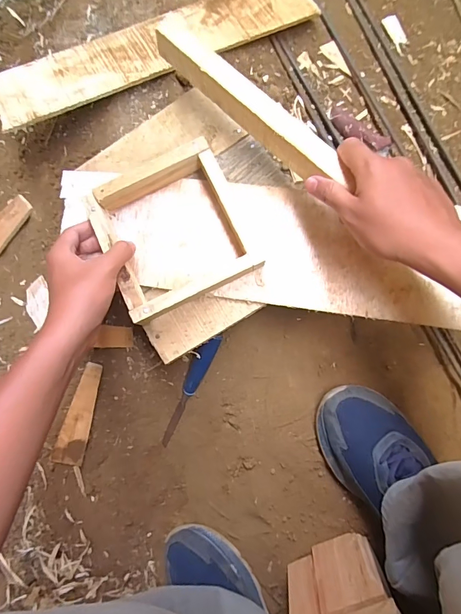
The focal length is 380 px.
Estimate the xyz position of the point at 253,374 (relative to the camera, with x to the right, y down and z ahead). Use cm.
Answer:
(3.1, 9.1, 50.6)

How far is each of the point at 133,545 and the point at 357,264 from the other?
0.521 m

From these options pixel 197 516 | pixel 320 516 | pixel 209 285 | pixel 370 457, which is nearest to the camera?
pixel 209 285

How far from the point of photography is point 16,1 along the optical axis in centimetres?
63.5

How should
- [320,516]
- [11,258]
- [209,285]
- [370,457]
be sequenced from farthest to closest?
[11,258]
[320,516]
[370,457]
[209,285]

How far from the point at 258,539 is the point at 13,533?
0.395 metres

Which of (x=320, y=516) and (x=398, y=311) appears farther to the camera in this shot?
(x=320, y=516)

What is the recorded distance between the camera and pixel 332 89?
23.15 inches

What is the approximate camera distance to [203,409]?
53.6 centimetres

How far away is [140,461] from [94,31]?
65.8cm

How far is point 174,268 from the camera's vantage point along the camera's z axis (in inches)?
17.18

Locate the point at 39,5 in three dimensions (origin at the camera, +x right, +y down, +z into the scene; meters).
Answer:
(-0.316, -0.501, 0.623)

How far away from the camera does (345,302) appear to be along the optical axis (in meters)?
0.410

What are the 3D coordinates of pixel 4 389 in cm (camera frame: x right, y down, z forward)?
(-17.8, 6.5, 29.7)

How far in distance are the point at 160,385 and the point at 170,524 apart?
0.211 metres

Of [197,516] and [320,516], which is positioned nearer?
[320,516]

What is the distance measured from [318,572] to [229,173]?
1.582ft

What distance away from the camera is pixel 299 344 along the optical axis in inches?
20.09

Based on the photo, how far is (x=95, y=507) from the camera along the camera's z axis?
1.860 feet

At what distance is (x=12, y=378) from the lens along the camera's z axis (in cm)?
30.1

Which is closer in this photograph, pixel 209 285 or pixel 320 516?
pixel 209 285

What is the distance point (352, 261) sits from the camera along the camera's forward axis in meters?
0.413

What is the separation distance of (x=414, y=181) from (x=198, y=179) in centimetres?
23.2
